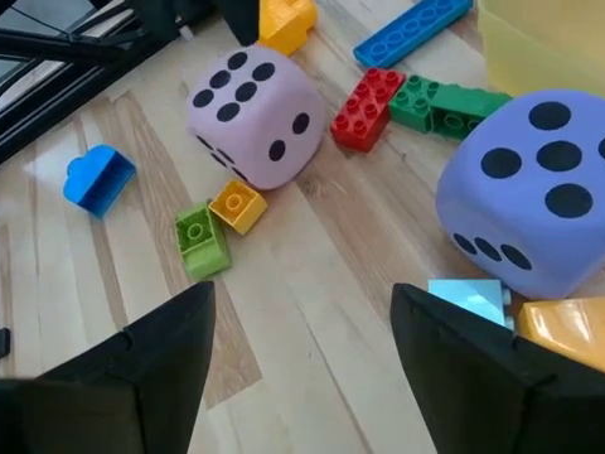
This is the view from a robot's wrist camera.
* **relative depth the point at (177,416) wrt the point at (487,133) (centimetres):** -14
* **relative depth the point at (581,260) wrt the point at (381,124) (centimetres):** -14
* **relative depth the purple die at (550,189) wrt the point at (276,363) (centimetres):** -8
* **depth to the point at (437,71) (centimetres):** 34
